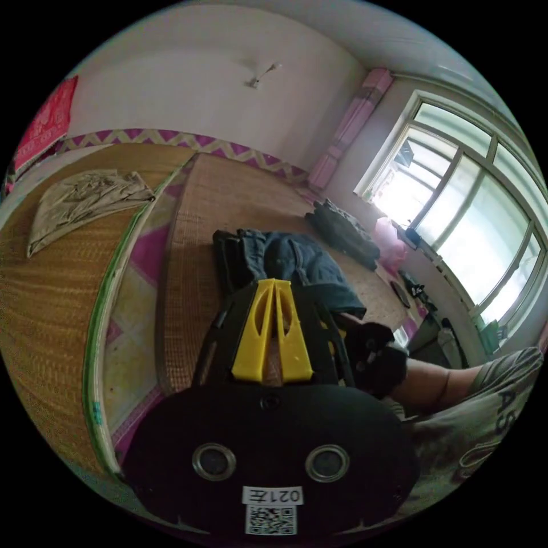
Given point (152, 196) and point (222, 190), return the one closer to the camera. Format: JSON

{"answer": "point (152, 196)"}

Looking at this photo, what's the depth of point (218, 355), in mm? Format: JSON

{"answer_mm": 67}

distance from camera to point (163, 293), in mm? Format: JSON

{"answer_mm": 243}

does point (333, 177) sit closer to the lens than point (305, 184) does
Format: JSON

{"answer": true}

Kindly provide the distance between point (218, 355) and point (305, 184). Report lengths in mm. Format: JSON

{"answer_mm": 2323}

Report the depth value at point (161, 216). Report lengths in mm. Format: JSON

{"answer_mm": 381}

